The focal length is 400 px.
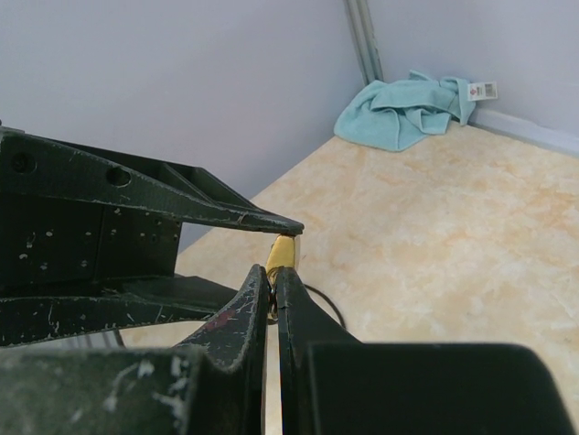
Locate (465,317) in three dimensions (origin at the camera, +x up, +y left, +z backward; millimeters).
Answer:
(-121, -213, -478)

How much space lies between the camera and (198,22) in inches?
25.61

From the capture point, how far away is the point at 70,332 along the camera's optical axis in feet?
0.53

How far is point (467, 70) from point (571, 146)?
0.701 feet

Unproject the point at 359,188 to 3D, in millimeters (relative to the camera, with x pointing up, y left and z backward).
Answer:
(52, -125, -704)

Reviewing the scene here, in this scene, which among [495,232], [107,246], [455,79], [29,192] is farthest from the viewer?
[455,79]

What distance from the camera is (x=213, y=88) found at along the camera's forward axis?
0.71 m

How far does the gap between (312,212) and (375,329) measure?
10.11 inches

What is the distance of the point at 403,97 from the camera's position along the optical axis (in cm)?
76.2

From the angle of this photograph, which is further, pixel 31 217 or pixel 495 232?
pixel 495 232

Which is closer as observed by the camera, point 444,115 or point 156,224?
point 156,224

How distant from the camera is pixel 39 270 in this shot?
164 millimetres

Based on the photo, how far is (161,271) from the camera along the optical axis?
0.22m

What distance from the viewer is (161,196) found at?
0.16 metres

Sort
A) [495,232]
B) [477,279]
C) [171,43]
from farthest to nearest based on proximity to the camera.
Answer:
[171,43], [495,232], [477,279]

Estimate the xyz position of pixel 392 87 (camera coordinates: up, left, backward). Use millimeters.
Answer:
(259, -206, -788)

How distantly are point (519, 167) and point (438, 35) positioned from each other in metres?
0.28

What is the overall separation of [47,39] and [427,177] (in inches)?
24.06

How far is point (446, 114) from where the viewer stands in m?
0.73

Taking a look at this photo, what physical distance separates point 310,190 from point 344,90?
0.27 metres

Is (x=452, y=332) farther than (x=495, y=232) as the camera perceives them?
No

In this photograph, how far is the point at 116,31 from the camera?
592mm

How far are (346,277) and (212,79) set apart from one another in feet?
1.37
